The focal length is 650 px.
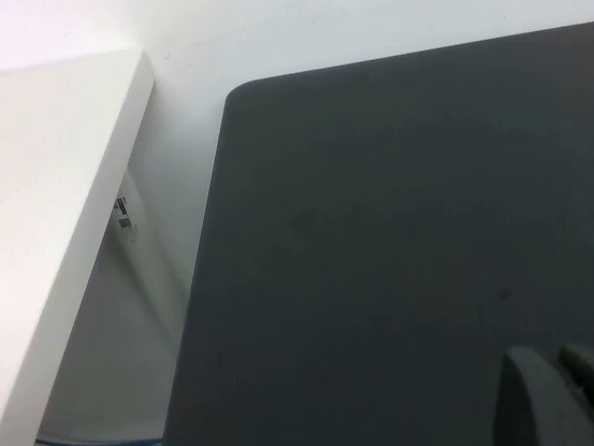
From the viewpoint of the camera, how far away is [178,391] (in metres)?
0.38

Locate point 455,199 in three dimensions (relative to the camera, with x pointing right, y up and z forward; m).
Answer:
(0.113, 0.017, 0.465)

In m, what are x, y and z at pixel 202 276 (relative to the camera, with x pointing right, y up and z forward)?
(-0.066, -0.037, 0.455)

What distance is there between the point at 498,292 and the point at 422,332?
0.05 meters

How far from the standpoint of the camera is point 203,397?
37.6 centimetres

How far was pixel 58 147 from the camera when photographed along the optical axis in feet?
2.00

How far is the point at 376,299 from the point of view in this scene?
1.331 feet

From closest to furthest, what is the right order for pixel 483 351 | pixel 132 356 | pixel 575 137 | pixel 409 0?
pixel 483 351
pixel 575 137
pixel 409 0
pixel 132 356

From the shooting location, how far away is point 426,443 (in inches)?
12.80

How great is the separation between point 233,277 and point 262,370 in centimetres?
8.5

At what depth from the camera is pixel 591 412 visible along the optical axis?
0.295 feet

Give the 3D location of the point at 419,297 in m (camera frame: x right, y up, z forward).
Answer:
(0.075, -0.046, 0.400)

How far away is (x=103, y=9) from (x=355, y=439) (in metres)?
0.54

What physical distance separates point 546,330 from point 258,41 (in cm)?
45.1

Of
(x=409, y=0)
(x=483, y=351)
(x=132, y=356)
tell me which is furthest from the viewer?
(x=132, y=356)

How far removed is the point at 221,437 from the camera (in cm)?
35.3

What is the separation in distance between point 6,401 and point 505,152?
1.250ft

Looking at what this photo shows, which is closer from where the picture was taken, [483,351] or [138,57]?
[483,351]

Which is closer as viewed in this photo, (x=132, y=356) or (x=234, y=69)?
(x=234, y=69)

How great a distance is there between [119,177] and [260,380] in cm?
30.1

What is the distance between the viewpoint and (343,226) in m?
0.47

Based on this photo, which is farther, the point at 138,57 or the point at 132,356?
the point at 132,356

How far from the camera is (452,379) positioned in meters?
0.35
